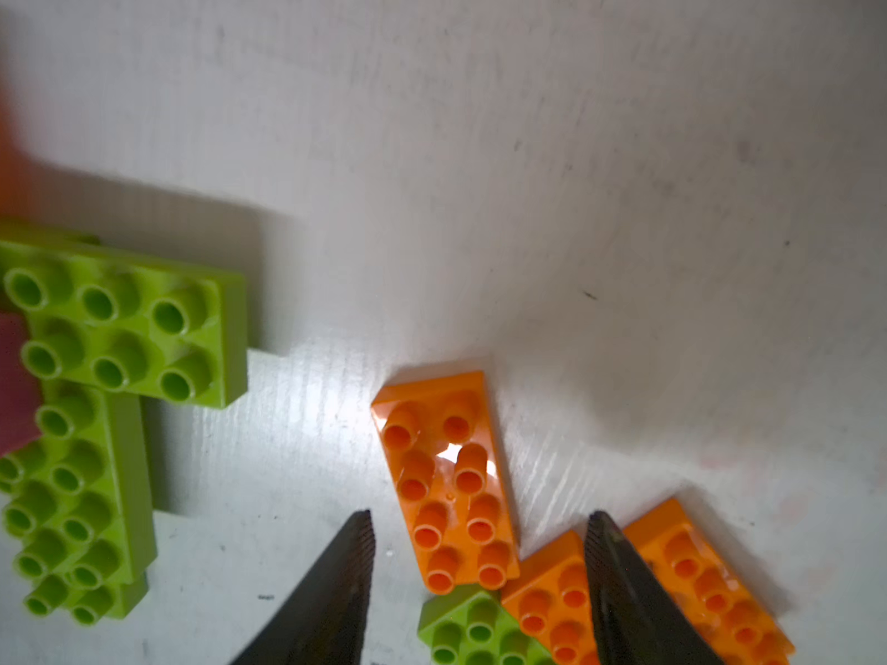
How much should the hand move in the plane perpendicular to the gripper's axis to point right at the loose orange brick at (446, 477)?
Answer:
Left 9 millimeters; up 2 millimeters.
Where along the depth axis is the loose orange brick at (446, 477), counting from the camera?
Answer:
About 110 millimeters.
